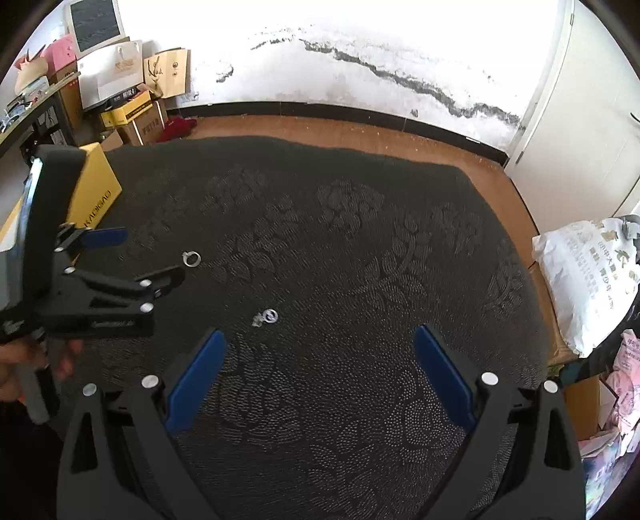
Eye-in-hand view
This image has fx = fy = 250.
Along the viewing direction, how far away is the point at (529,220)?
I'd say 103.5 cm.
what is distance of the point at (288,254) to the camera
It's roughly 26.3 cm from the lens.
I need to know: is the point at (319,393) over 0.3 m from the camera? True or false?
false
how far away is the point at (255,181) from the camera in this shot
The point at (255,181) sits about 32.7 cm away.
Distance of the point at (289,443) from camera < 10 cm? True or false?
false
